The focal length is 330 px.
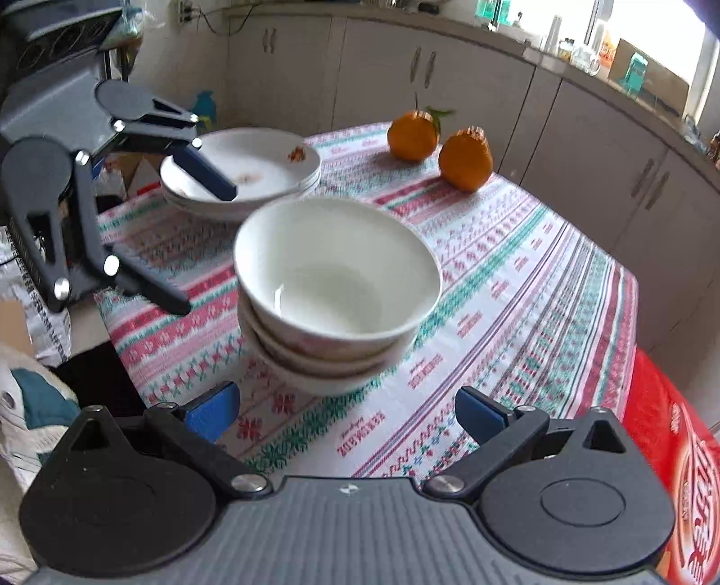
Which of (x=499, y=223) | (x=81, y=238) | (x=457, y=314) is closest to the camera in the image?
(x=81, y=238)

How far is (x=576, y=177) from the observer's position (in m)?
0.80

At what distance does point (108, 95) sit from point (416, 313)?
22.9cm

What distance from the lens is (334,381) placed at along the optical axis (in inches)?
6.73

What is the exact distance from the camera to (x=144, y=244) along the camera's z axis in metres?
0.29

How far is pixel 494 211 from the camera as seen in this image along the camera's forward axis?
432 mm

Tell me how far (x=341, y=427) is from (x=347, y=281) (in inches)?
3.76

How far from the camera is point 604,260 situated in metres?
0.41

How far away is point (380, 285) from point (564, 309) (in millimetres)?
247

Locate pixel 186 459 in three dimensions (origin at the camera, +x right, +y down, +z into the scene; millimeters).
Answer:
(-38, 36, 67)

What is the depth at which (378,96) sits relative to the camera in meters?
1.10

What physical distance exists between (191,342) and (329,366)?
0.13 metres

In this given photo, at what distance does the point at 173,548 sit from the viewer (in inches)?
1.35

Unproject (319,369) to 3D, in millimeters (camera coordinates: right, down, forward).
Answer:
(-14, 30, 162)

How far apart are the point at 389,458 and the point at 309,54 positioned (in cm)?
154.5

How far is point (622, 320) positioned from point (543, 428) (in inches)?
15.26

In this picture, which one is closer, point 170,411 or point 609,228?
point 170,411

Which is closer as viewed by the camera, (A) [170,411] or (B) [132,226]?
(A) [170,411]

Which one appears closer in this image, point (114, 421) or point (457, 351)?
point (114, 421)

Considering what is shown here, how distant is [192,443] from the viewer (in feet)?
0.23

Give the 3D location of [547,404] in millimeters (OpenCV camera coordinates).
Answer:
(167, 81, 237)

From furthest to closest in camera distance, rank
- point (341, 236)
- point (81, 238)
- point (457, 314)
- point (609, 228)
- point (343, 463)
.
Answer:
1. point (609, 228)
2. point (457, 314)
3. point (341, 236)
4. point (343, 463)
5. point (81, 238)

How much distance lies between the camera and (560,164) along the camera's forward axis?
2.677ft
